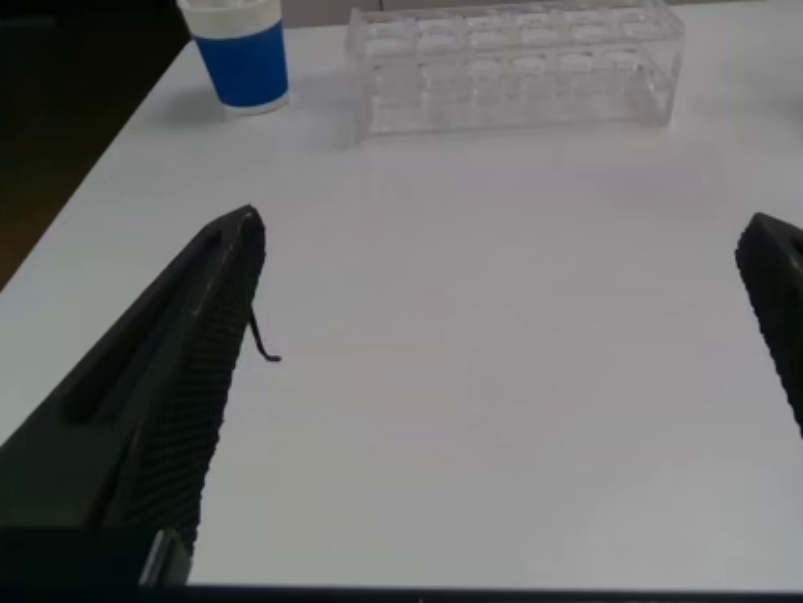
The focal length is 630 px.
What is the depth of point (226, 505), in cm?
26.1
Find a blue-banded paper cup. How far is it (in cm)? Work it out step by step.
Position in the image: (236, 29)
Edges: (199, 48), (281, 43)
Apparent span = √((281 − 199)² + (48 − 43)²) = 82 px
Real span ≈ 6.3 cm
Depth = focal length × real span ÷ apparent span = 630 × 6.3 ÷ 82 = 48.4 cm
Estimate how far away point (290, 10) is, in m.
1.302
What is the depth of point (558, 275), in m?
0.354
